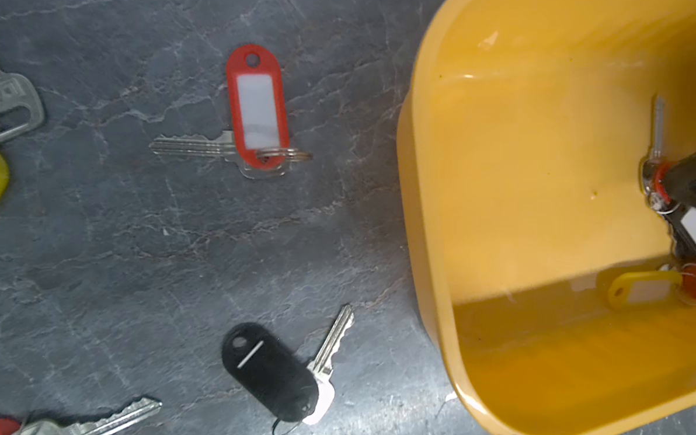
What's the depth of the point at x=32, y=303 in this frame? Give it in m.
0.168 m

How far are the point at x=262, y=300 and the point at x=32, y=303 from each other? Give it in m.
0.084 m

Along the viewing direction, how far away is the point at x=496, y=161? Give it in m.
0.192 m

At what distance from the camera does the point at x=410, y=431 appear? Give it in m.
0.190 m

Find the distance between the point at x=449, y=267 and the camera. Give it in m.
0.189 m

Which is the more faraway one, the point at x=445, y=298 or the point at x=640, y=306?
the point at x=640, y=306

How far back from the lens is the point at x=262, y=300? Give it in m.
0.180 m

